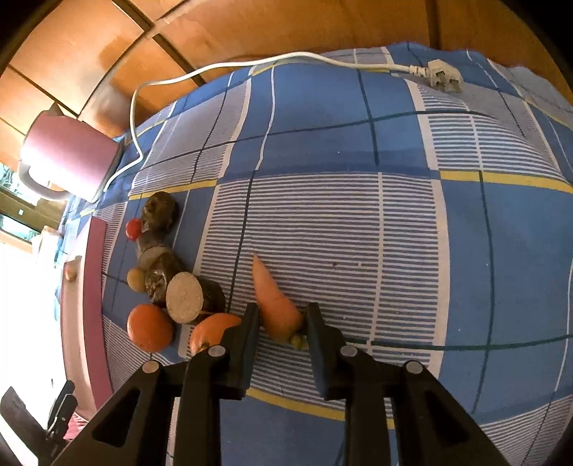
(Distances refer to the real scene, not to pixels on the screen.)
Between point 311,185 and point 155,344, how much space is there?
0.16m

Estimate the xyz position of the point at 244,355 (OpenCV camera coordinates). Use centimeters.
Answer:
(-1.5, 4.1, 7.9)

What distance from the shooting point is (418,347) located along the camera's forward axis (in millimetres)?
94

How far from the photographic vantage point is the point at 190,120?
0.25m

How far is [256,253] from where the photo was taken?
14.8 centimetres

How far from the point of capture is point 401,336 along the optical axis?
9.9 cm

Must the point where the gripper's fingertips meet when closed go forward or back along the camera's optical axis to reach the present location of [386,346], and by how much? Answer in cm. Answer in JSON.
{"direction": "back", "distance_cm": 2.8}

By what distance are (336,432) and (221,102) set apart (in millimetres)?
342

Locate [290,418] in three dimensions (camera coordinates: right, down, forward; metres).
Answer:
(0.005, 0.102, 0.105)

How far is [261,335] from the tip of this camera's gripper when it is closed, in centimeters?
2.1

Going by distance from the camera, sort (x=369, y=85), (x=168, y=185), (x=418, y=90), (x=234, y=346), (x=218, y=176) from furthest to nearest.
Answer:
(x=168, y=185), (x=218, y=176), (x=369, y=85), (x=418, y=90), (x=234, y=346)

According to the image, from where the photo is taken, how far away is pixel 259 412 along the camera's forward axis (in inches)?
4.43

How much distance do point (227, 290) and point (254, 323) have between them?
0.174ft

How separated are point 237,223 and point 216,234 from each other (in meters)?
0.02

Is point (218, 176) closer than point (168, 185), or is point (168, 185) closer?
point (218, 176)

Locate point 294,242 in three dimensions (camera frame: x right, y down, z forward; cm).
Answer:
(0.8, -0.5, 14.0)

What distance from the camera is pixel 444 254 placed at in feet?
0.33

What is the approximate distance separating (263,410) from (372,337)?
82 millimetres

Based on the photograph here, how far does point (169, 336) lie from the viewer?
0.468 ft

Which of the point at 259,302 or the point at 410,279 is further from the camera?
the point at 259,302

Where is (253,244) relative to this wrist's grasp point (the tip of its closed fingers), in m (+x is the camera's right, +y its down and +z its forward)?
(-0.021, -0.040, 0.022)

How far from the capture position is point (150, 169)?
0.25 m

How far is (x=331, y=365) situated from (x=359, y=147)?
141 millimetres

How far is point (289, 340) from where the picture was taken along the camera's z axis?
0.379 feet

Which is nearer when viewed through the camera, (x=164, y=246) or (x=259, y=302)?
(x=259, y=302)

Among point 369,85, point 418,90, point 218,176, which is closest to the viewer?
point 418,90

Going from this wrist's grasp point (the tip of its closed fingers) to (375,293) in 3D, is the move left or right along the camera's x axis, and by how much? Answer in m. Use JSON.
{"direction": "right", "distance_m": 0.050}
